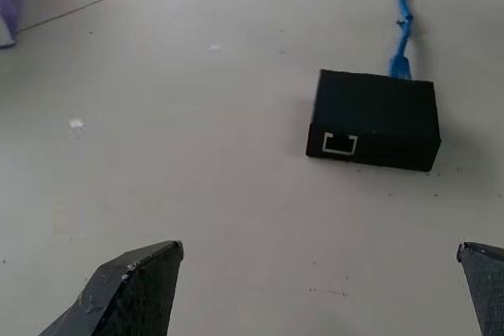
The small black box measures 56 millimetres across.
Along the camera's viewing axis, the small black box is 183 millimetres out.
